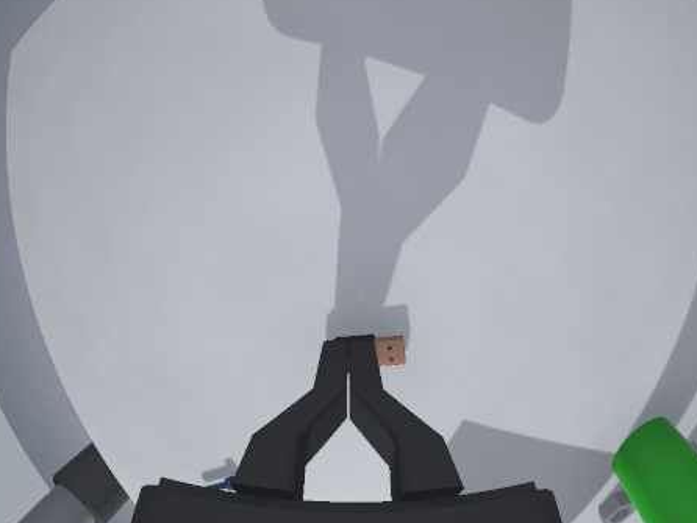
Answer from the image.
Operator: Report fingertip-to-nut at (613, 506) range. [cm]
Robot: 21.6
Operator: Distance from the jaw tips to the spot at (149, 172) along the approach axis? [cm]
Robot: 5.7
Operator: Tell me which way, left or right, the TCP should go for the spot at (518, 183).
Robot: right
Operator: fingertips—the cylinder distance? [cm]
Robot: 17.5
